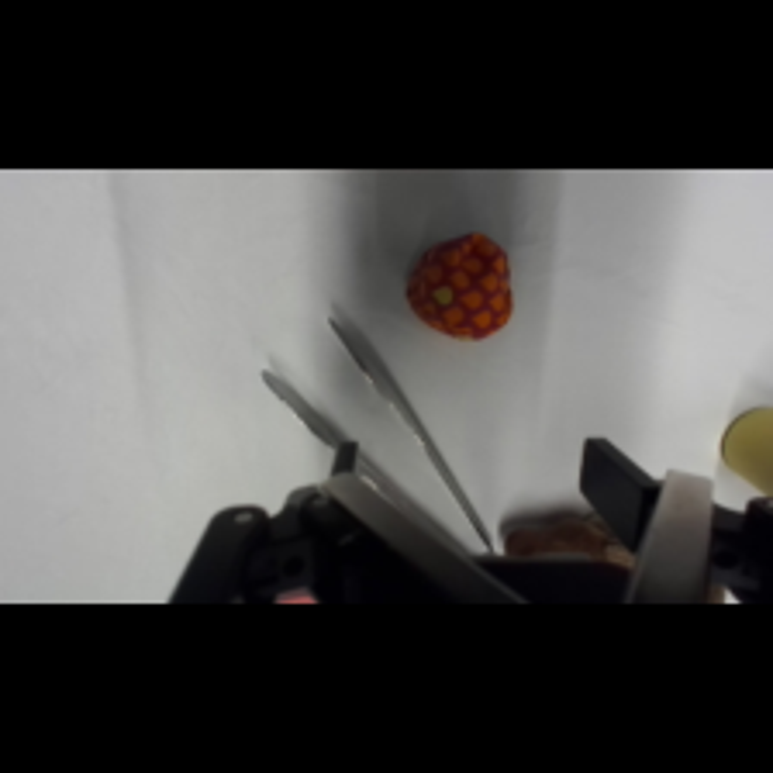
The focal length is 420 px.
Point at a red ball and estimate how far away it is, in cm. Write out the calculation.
Position in the image: (460, 288)
Edge pixels: (408, 288), (509, 288)
Size in pixels = 509 − 408 = 101 px
True size ≈ 6.1 cm
Depth = focal length × true size ÷ size in pixels = 420 × 6.1 ÷ 101 = 25.4 cm
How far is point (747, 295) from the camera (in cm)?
30.4
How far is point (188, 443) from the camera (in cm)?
31.9
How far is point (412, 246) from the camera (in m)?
0.290
